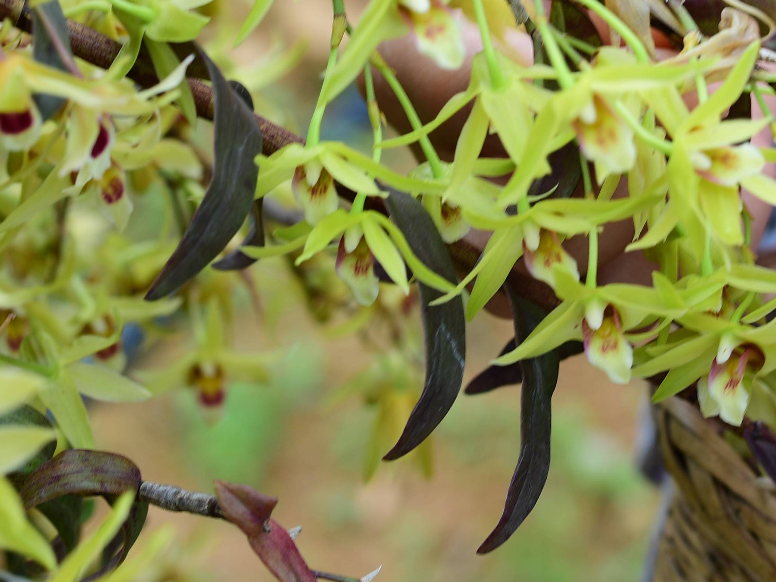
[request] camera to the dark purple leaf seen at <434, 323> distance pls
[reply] 26.4 centimeters.
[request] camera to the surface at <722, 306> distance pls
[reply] 25.6 centimeters.
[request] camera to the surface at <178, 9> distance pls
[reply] 25.5 centimeters.
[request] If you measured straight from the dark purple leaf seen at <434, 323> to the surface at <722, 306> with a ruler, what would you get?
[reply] 4.2 centimeters.
